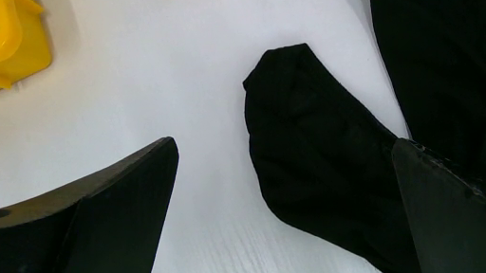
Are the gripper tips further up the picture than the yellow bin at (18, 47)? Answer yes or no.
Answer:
no
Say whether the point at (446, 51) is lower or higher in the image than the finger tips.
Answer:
higher
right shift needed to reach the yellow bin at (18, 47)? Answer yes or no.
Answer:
no
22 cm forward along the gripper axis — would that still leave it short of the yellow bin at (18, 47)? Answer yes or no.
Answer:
no
